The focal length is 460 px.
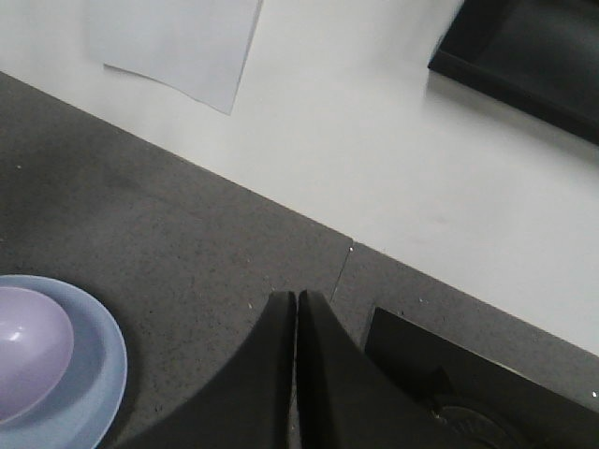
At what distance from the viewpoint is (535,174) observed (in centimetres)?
54.9

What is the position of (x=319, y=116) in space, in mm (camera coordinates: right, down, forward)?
(24, -130, 595)

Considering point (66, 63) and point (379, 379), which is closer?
point (379, 379)

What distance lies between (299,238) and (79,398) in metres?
0.344

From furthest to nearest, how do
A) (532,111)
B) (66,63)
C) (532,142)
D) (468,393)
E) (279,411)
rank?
(66,63), (468,393), (532,142), (532,111), (279,411)

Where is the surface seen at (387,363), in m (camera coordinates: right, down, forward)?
(0.105, 0.180, 0.566)

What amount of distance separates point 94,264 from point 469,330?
1.641 ft

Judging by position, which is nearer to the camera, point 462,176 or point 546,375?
point 462,176

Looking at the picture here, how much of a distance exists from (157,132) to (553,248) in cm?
58.2

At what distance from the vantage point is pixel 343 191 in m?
0.656

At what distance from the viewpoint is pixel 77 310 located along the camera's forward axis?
0.481 m

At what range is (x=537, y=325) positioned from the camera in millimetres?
689

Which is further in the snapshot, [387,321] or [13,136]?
[13,136]

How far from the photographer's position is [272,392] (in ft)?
0.235

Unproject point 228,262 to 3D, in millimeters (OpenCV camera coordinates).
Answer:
(-96, 61, 606)

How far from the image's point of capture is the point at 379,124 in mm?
575

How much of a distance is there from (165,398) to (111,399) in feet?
0.181

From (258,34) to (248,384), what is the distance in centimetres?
53.9

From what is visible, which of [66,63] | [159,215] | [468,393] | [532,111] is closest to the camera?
[532,111]

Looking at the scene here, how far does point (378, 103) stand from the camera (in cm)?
55.8

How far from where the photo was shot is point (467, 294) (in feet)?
2.280

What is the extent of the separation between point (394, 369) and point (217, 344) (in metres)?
0.216

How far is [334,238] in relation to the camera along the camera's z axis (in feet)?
2.279
